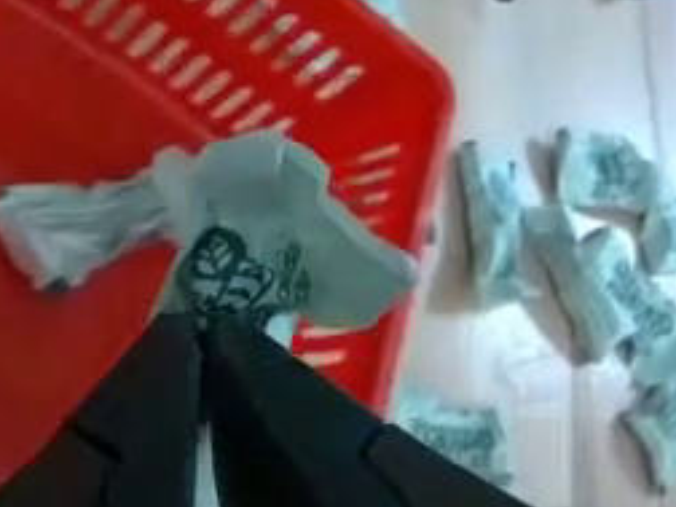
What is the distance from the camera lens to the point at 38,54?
20.3cm

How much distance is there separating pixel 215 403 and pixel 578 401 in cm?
23.6

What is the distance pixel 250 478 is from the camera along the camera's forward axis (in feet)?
0.287

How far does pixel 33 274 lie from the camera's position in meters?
0.184

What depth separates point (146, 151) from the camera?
217 mm

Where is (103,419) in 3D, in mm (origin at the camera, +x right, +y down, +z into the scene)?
(-20, 15, 75)

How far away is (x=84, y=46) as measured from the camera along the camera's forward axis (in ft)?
0.694

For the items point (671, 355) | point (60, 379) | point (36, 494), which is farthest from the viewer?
point (671, 355)

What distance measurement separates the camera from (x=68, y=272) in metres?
0.186

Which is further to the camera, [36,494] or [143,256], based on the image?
[143,256]

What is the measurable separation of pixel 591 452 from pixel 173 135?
6.87 inches

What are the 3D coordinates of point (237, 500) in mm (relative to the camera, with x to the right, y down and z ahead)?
(-11, 26, 93)

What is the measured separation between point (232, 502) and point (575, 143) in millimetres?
273

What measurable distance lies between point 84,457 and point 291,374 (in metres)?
0.027

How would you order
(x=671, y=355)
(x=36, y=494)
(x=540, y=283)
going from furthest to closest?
(x=671, y=355), (x=540, y=283), (x=36, y=494)

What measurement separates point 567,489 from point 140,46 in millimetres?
189

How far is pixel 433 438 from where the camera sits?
25.7cm

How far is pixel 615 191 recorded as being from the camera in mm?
352

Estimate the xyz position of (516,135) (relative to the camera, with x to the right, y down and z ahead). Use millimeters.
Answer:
(61, -42, 331)

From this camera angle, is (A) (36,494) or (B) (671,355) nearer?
(A) (36,494)

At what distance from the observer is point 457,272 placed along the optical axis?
0.950 ft

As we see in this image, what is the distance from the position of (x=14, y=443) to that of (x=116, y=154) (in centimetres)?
7.5

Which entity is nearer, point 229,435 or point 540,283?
point 229,435
